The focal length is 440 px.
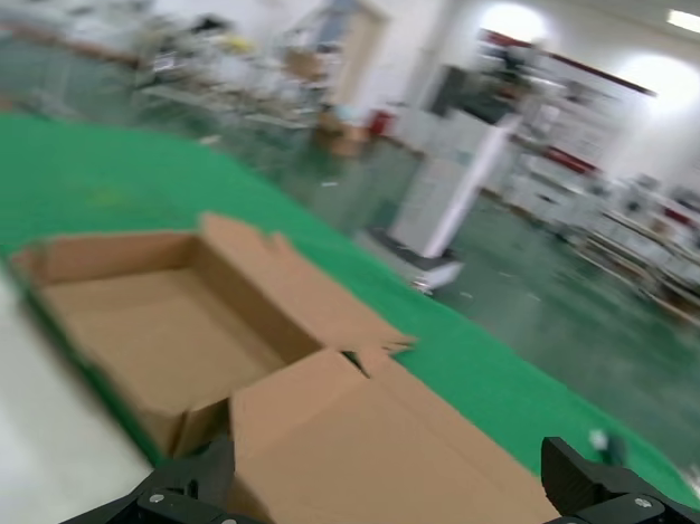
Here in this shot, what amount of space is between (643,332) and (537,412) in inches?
176.40

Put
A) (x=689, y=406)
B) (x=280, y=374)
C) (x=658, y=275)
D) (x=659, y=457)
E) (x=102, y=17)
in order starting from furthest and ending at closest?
(x=658, y=275) → (x=102, y=17) → (x=689, y=406) → (x=659, y=457) → (x=280, y=374)

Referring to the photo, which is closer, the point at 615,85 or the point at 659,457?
the point at 659,457

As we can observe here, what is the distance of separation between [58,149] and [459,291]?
2894mm

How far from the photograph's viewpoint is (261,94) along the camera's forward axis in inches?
205.40

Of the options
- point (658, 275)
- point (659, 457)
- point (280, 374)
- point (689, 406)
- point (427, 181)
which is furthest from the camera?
point (658, 275)

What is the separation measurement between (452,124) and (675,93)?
15.381 ft

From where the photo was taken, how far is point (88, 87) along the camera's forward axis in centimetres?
390.3

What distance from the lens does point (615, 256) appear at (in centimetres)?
560.1

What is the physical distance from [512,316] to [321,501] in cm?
320.5

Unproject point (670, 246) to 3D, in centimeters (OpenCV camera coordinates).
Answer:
(391.5, -19.1, 525.8)

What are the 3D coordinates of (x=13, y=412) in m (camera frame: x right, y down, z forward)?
(-0.249, 0.112, 0.323)

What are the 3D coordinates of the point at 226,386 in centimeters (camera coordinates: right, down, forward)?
(-12.1, 12.2, 43.0)

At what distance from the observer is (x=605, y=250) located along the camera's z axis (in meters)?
5.67

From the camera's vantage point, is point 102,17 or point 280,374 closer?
point 280,374

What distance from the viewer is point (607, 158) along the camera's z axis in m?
5.71

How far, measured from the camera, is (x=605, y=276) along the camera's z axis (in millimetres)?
5623

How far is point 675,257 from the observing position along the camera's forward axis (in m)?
5.25

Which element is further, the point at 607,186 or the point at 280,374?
the point at 607,186

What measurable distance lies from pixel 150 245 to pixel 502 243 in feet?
16.36

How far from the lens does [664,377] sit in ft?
11.22

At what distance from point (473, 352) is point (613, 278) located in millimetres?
5849

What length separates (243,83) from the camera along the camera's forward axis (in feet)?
16.19
